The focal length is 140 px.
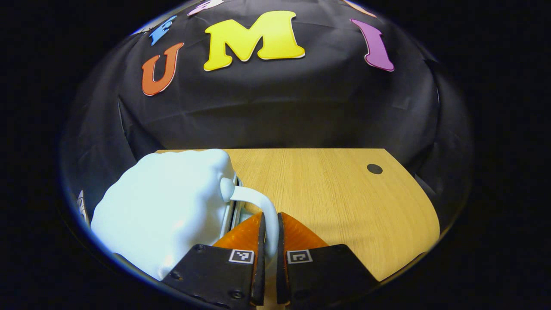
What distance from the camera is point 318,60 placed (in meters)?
0.295

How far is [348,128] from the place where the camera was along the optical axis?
0.408 metres

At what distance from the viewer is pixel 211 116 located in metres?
0.435

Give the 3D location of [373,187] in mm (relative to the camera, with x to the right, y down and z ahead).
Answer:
(228, 83, 251)

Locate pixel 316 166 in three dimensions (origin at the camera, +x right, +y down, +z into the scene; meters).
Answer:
(0.113, 0.032, 0.355)

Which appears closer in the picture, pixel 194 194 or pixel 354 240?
pixel 194 194

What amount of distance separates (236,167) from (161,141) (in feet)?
1.678

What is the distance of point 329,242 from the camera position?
162 mm

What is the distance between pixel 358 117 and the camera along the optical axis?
0.379 meters

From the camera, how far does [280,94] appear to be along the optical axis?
1.224 feet

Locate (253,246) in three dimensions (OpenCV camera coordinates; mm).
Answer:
(-15, 71, 76)

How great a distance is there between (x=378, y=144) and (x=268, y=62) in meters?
0.507

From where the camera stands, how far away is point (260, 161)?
403 mm

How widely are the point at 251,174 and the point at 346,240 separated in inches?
10.92

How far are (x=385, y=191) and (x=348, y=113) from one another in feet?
0.958

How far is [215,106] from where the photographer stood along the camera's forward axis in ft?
1.358

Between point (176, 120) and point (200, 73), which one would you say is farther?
point (176, 120)

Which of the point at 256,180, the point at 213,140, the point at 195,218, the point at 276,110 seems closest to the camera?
the point at 195,218

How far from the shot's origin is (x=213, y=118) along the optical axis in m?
0.439

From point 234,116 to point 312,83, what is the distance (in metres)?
0.278

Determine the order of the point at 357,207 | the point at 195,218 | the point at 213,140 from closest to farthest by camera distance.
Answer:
the point at 195,218 → the point at 357,207 → the point at 213,140

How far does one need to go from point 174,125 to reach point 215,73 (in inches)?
12.36
